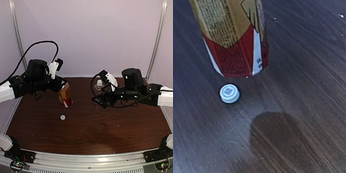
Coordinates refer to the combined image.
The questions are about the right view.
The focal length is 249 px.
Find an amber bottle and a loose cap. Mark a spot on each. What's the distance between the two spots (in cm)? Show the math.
Amber bottle: at (232, 18), depth ~ 22.0 cm
Loose cap: at (230, 92), depth ~ 40.1 cm
Difference across the image ~ 9.8 cm
Depth difference = 40.1 - 22.0 = 18.1 cm
Total distance = sqrt(difference across the image**2 + depth difference**2) = sqrt(9.8**2 + 18.1**2) = 20.6 cm
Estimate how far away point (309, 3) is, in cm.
53.4
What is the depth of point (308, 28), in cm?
48.6
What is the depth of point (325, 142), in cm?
33.4
